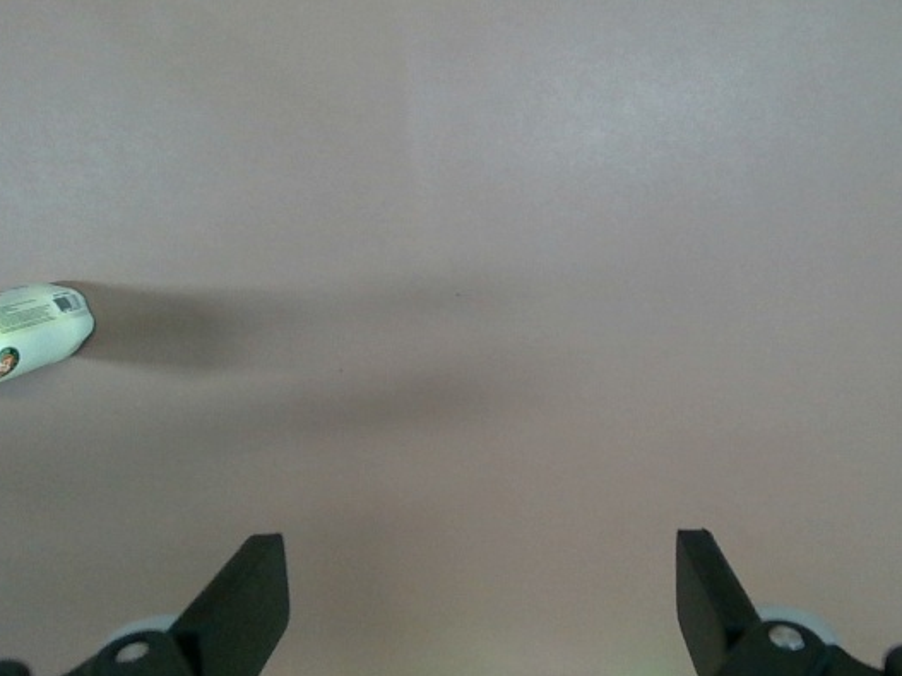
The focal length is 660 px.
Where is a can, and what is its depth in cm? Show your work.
Location: (26, 331)
Edges: (18, 288), (38, 368)
Apparent size = sqrt((38 - 18)**2 + (368 - 288)**2) = 82 px
True size ~ 7.1 cm
Distance from the camera = focal length * true size / apparent size = 660 * 7.1 / 82 = 57.1 cm
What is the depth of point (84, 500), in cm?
66.5
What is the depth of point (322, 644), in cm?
69.8
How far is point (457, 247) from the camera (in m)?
0.622
